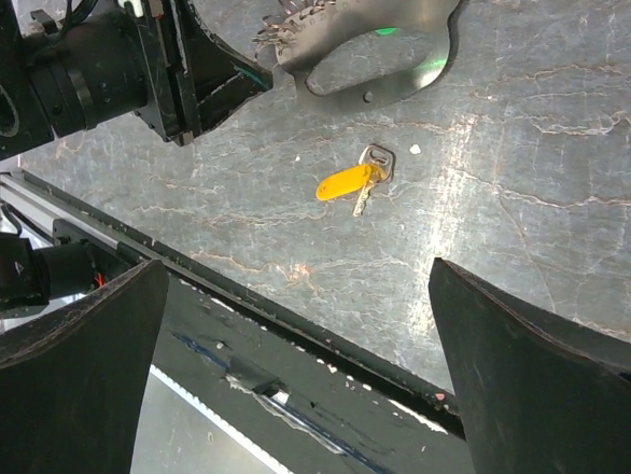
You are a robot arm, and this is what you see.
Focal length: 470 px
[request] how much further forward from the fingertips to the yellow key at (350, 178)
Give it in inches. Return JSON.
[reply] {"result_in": 5.7}
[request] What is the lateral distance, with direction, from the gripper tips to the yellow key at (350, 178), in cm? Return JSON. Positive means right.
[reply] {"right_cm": 3.6}
